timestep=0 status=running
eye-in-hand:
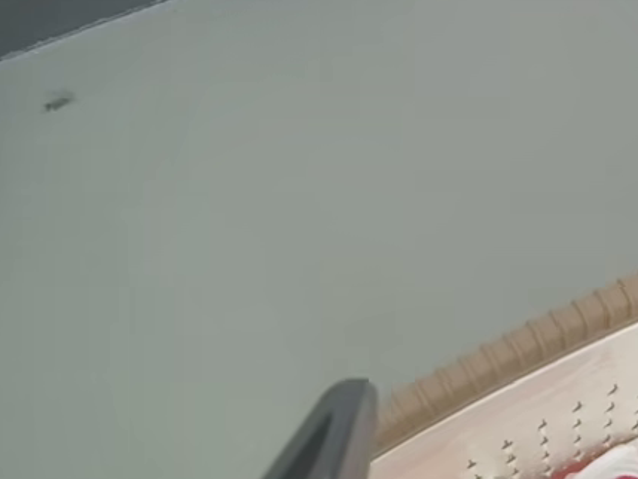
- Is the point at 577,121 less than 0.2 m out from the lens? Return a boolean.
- false
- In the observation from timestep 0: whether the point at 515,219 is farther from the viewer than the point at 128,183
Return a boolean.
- false
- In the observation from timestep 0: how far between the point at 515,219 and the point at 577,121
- 0.07 m
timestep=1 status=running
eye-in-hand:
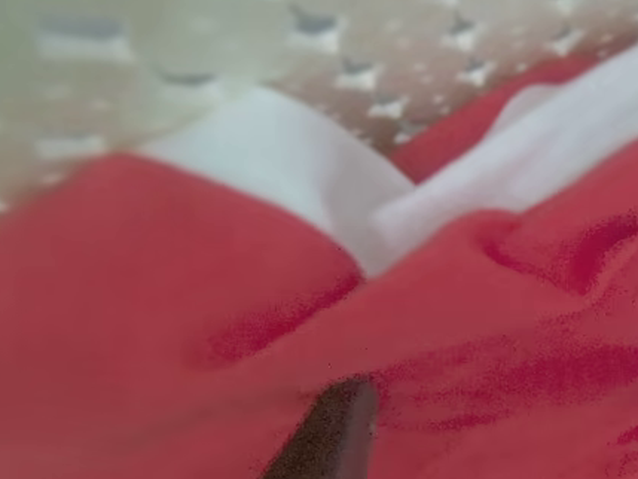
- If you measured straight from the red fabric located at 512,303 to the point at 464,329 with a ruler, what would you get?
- 0.01 m
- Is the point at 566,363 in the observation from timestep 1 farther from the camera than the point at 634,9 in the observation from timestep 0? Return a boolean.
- false
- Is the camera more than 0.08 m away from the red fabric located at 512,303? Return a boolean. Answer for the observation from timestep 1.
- true
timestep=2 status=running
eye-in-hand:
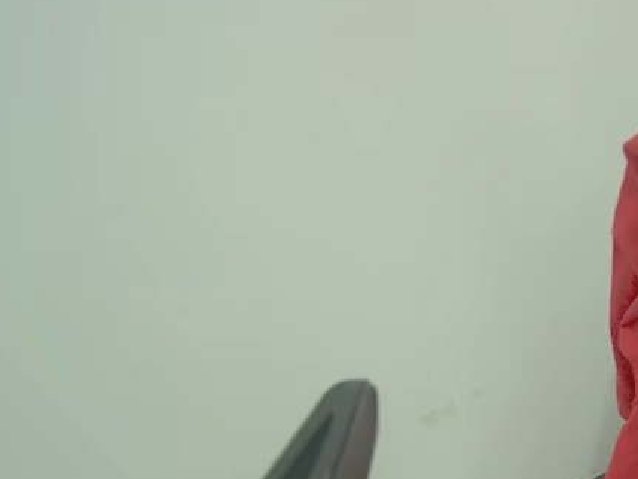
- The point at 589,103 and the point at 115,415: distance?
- 0.45 m
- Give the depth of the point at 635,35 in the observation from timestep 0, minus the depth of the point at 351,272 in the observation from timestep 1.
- 0.31 m
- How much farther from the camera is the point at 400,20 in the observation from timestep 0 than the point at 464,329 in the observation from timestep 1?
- 0.36 m
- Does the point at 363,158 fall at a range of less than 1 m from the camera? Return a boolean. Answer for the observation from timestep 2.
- true
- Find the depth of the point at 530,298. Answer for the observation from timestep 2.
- 0.64 m
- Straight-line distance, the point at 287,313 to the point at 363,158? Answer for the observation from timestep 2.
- 0.13 m
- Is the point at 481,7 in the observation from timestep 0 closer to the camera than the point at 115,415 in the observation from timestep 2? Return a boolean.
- true
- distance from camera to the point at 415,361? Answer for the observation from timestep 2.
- 0.63 m
